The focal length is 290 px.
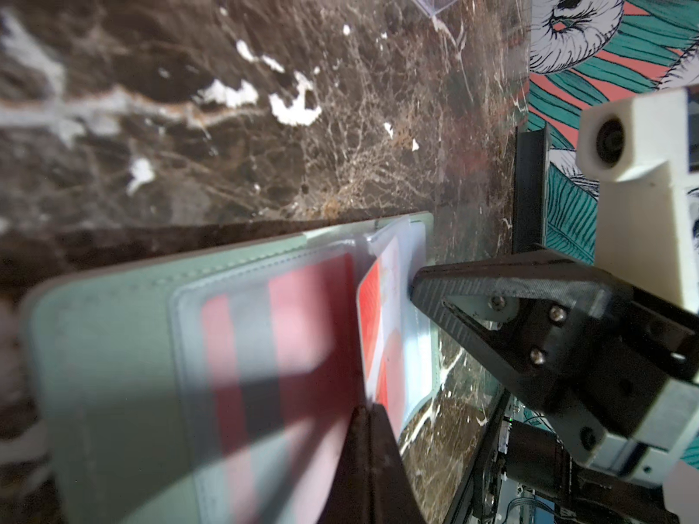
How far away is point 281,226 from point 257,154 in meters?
0.020

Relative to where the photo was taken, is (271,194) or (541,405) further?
(541,405)

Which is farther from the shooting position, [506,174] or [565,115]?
[565,115]

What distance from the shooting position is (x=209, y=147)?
0.072m

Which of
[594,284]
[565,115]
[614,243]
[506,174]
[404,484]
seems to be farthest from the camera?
[565,115]

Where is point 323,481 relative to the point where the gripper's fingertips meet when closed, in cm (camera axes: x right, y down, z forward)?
(-1.4, 2.0, 0.6)

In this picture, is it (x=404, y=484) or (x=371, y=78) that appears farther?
(x=371, y=78)

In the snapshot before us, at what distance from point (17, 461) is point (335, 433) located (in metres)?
0.077

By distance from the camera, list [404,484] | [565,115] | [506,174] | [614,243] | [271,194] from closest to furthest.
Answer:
[404,484] → [271,194] → [614,243] → [506,174] → [565,115]

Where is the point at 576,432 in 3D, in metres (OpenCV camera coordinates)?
(0.095, 0.066, 0.118)

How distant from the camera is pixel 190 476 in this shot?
67 mm

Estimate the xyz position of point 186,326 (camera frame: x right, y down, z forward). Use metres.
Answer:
(-0.034, 0.013, 0.064)

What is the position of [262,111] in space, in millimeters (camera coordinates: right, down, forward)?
(-24, -39, 83)

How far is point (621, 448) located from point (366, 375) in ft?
0.327

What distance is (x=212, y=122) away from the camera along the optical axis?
0.072m

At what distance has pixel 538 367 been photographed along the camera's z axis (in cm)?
13.2

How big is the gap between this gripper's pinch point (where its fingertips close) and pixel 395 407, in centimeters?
5.0

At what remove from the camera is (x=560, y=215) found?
1.825 feet

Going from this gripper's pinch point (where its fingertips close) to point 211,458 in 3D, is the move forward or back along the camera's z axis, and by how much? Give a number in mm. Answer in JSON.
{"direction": "back", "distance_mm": 25}

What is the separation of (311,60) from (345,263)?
0.208 ft

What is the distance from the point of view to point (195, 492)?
6.8cm

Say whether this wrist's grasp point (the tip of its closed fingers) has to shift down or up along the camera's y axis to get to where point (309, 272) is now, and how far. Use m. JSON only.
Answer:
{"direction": "up", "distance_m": 0.045}

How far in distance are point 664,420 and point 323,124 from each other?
155mm

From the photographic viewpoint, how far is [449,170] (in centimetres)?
20.2

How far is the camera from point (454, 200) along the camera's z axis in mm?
214

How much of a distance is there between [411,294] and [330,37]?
10.7cm

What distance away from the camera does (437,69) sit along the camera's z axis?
17.5cm
